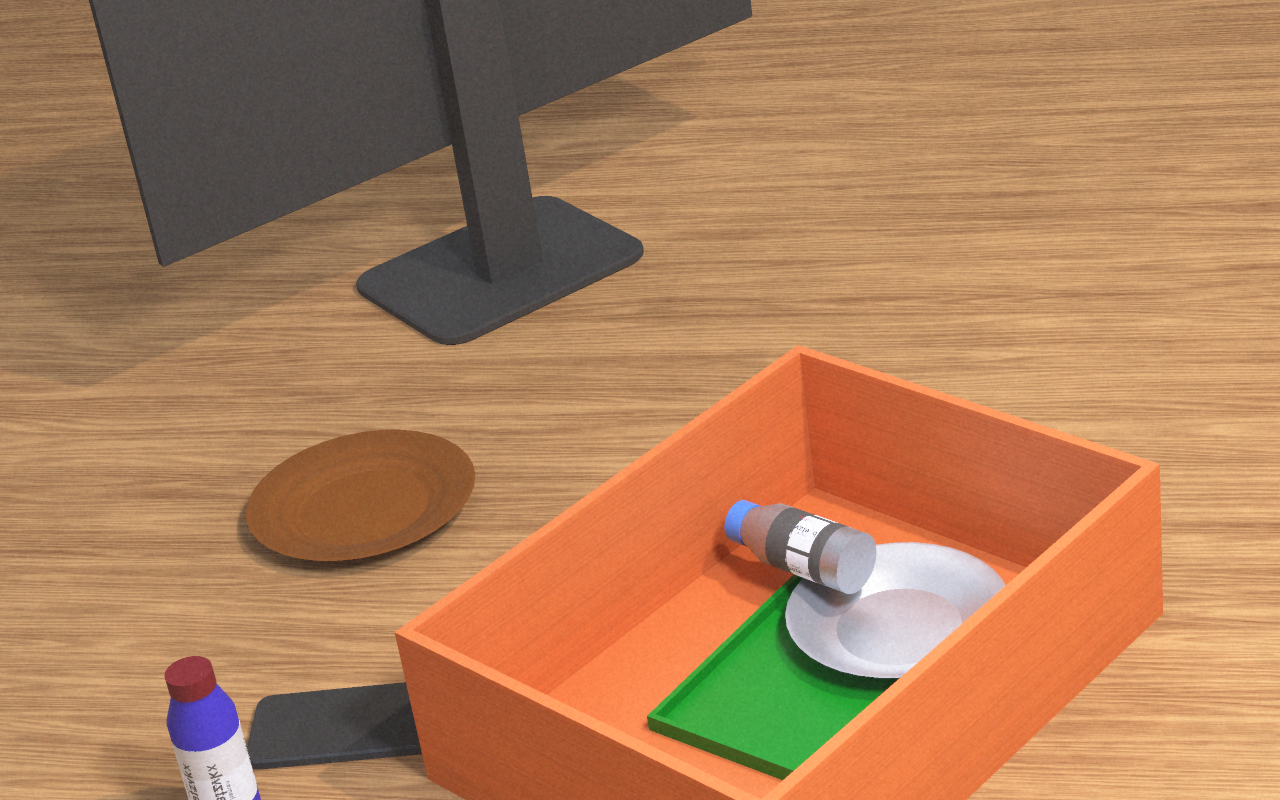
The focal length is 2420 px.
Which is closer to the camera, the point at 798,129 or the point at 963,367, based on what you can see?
the point at 963,367

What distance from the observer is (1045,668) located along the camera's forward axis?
151.8 centimetres

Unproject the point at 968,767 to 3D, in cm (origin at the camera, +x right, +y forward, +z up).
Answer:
(20.0, 147.9, -22.4)

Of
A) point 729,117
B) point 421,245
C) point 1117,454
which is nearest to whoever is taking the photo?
point 1117,454

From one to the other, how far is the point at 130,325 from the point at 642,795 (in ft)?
3.068

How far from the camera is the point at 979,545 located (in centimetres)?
170.0

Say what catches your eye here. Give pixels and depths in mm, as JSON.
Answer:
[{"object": "bottle", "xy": [207, 734], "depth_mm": 1511}]

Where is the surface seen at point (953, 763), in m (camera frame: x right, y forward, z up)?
(0.189, 1.464, -0.220)

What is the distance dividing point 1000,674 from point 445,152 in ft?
3.536

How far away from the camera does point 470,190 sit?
6.809 feet

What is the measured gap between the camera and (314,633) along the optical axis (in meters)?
1.726

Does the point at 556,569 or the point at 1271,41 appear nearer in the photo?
the point at 556,569

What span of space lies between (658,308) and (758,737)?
590 millimetres

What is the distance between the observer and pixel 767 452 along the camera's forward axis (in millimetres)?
1738

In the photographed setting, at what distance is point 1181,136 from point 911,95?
0.915 feet

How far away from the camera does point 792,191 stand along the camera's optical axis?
7.269 ft

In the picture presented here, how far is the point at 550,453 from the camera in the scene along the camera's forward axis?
1889mm

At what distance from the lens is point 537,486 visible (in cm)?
185.1
